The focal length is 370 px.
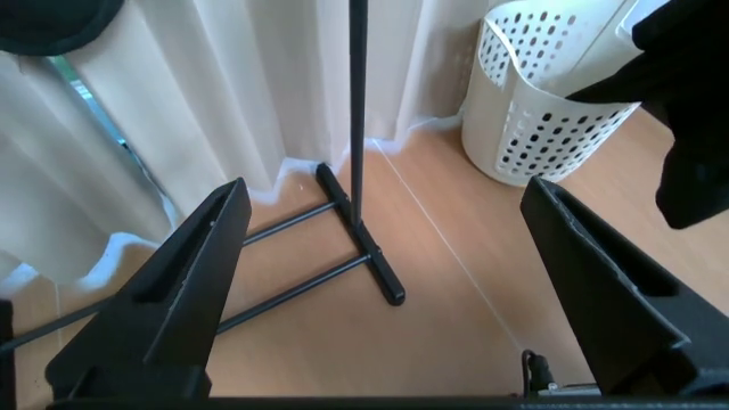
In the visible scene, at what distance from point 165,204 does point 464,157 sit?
767 mm

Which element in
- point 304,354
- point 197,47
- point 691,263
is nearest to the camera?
point 197,47

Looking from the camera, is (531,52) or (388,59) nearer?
(388,59)

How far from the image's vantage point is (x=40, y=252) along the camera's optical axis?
722 mm

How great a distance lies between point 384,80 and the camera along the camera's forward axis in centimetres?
88.0

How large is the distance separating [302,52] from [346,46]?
11.6 centimetres

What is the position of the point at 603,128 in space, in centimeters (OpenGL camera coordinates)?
(50.9, 16.0, -77.3)

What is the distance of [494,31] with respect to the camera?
2.293 ft

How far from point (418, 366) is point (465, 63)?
72.2 cm

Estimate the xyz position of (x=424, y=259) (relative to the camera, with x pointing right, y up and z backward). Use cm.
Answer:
(15.2, -12.8, -88.0)

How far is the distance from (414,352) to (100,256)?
735 millimetres

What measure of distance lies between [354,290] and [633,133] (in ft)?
3.168

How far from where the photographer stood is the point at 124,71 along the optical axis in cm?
56.8

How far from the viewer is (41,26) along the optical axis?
34.7 centimetres

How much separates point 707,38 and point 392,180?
653 mm

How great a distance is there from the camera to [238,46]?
0.647m

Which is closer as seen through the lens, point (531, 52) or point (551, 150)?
point (551, 150)

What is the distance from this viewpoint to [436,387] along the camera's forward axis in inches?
28.72

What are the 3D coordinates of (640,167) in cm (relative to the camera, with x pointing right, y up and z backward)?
(78.9, 10.3, -103.6)

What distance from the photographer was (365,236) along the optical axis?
2.869ft

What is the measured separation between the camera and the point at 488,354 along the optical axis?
766 millimetres

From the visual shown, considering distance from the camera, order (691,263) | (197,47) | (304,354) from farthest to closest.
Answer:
(691,263)
(304,354)
(197,47)

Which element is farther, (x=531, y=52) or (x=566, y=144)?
(x=531, y=52)
